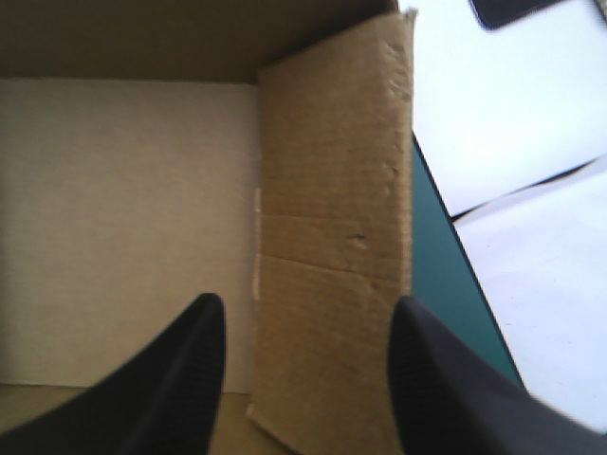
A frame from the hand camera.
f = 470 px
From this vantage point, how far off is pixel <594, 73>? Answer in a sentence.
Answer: Along the camera's viewing axis, pixel <594, 73> is 11.5 inches out.
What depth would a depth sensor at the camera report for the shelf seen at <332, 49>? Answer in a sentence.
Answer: I can't see the shelf here.
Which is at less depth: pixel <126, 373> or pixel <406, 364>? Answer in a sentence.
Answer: For pixel <126, 373> versus pixel <406, 364>, closer to the camera is pixel <126, 373>.
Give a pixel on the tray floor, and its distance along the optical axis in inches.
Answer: <124, 209>, 11.1 inches
